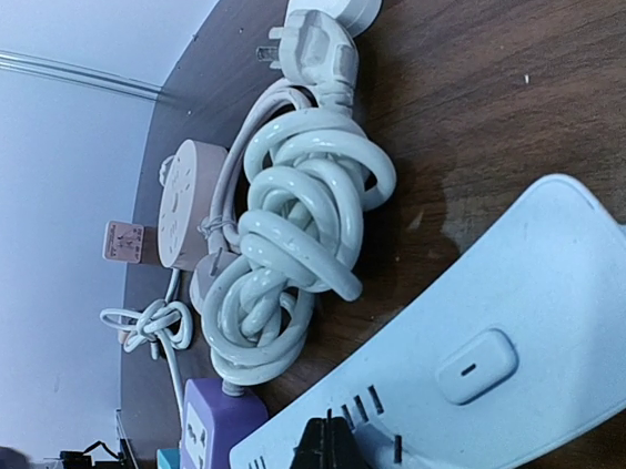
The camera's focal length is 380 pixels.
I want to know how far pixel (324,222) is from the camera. 114 mm or so.
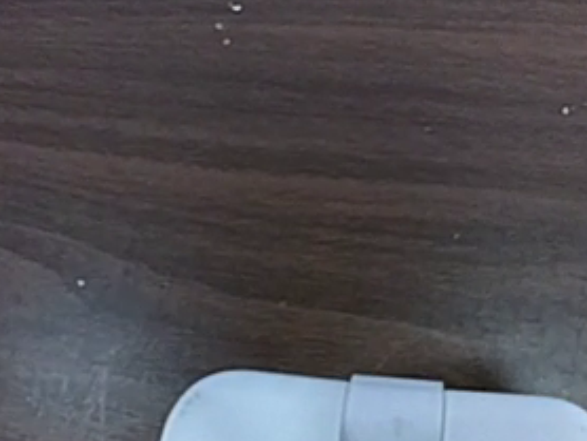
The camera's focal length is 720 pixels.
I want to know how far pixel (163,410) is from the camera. 192 mm or so.
